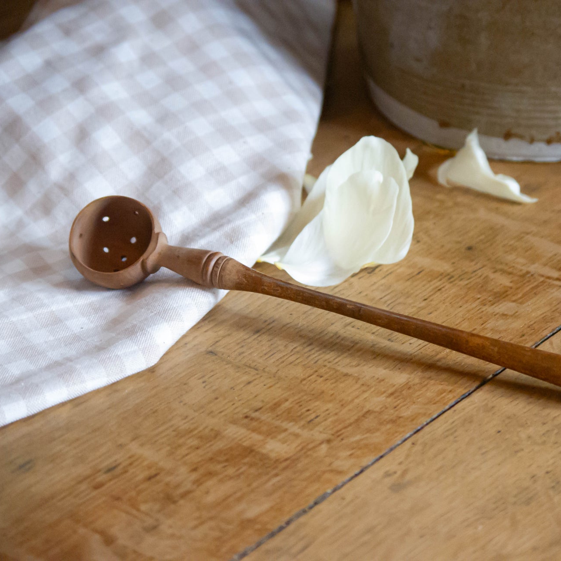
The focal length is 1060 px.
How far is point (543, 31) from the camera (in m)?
0.472
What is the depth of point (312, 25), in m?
0.593
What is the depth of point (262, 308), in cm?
43.9
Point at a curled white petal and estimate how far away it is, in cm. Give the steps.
Pixel: (350, 217)
Opposite edges: (294, 278), (410, 151)
Span in pixels = sqrt((410 - 294)^2 + (278 - 151)^2) = 172 px
Physical span ≈ 7.3 cm
Depth = focal length * physical span / span in pixels = 1060 * 7.3 / 172 = 45.0 cm
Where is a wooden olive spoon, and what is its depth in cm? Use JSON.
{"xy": [144, 247], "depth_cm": 43.8}
